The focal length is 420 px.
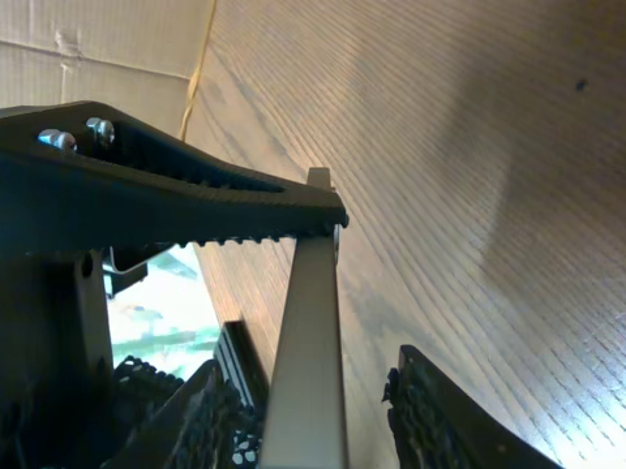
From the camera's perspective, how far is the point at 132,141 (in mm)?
109

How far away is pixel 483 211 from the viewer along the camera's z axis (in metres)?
0.22

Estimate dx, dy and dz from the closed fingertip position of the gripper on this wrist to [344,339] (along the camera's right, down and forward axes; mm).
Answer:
(27, 42, 215)

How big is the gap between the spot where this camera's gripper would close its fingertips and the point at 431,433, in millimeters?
37

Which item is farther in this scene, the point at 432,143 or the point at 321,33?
the point at 321,33

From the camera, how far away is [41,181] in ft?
0.22

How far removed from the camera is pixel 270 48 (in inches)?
16.74

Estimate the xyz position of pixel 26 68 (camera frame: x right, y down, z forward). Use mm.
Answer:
(-383, -222, 544)

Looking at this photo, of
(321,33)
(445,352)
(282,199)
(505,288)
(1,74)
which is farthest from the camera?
(1,74)

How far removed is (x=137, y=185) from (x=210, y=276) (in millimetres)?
500

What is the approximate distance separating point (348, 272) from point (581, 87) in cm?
18.0

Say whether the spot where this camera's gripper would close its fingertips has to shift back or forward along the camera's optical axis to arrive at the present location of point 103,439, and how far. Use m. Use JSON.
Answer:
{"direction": "forward", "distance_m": 0.034}

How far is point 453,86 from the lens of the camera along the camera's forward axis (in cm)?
23.3

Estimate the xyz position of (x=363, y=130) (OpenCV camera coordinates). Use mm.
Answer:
(35, -73, 298)

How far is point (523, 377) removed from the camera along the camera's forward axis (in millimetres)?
196

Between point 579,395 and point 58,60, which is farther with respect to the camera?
point 58,60

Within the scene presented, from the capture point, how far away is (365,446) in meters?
0.29

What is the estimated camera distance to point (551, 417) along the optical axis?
185 millimetres

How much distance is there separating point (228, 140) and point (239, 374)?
0.907 feet

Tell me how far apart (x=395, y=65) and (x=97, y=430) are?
252 millimetres

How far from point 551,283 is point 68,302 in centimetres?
18.8

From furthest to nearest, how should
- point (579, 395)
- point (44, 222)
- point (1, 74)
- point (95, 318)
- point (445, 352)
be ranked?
point (1, 74) > point (445, 352) > point (579, 395) > point (95, 318) > point (44, 222)

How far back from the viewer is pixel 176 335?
3.317 ft

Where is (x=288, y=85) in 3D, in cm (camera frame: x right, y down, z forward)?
(-2.3, -13.9, 39.1)

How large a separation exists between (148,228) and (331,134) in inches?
10.52

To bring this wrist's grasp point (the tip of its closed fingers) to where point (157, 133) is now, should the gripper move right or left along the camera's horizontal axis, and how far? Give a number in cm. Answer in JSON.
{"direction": "left", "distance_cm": 3.7}

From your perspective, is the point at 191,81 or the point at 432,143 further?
the point at 191,81
